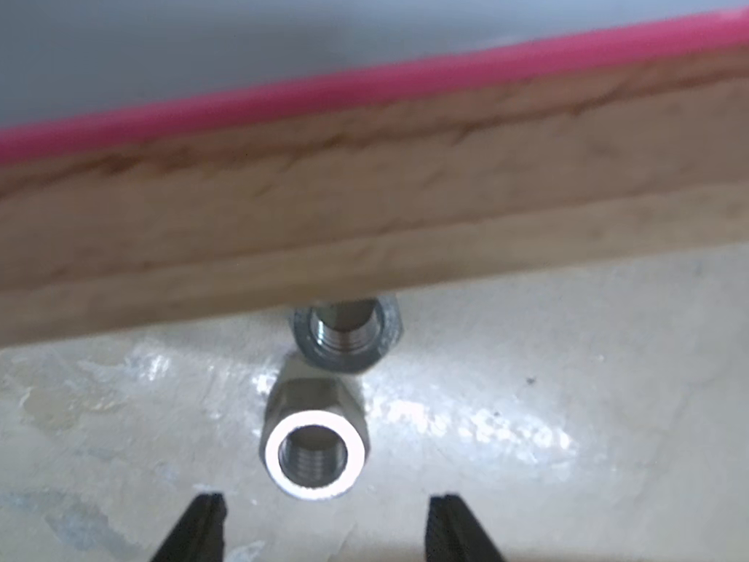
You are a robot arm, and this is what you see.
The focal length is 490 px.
Q: What up/down adjustment of the end effector, in its own frame, centers it on the small nut located at column 346, row 335? I need it in cm. No need to be exact. Use a full sentence.
A: The gripper's vertical error to the small nut located at column 346, row 335, expressed in its own frame, is 2cm up.
Q: What's the along-axis gap between the gripper tips and the small nut located at column 346, row 335? I need it in cm. No need to be exact. Use a full sentence.
A: The along-axis distance from the fingertips to the small nut located at column 346, row 335 works out to 3cm.
